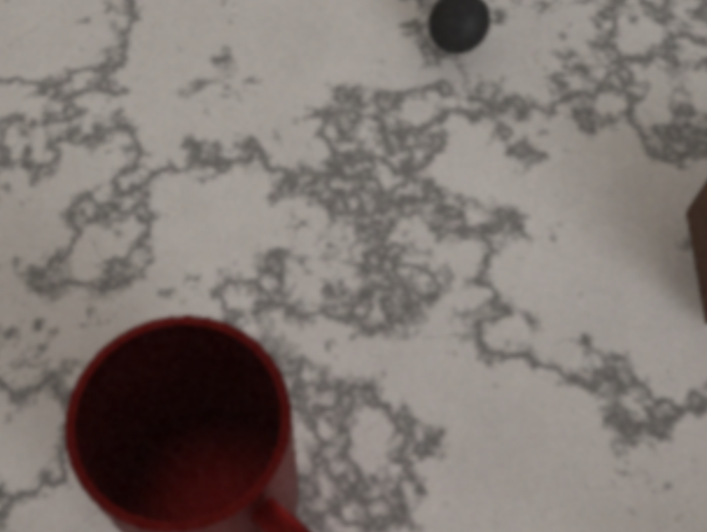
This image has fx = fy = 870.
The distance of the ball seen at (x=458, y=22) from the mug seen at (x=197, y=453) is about 216 mm.
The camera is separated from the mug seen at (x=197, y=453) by 308 mm.
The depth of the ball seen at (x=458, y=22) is 390 mm.
